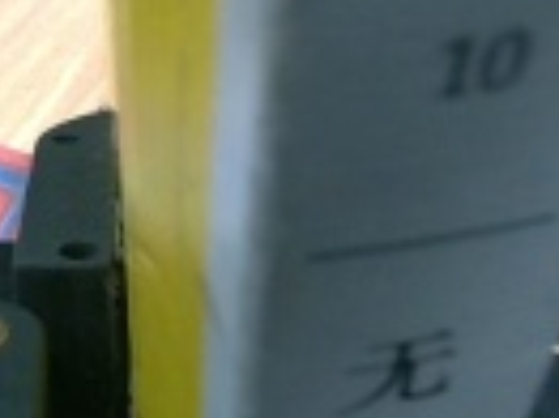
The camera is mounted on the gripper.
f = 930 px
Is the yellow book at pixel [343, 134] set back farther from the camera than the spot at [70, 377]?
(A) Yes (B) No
B
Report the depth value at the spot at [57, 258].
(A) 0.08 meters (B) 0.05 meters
A
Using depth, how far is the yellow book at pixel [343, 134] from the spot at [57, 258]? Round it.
0.05 meters
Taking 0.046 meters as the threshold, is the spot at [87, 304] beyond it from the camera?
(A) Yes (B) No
A
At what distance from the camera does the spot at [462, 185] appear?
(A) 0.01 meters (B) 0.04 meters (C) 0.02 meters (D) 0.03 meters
B
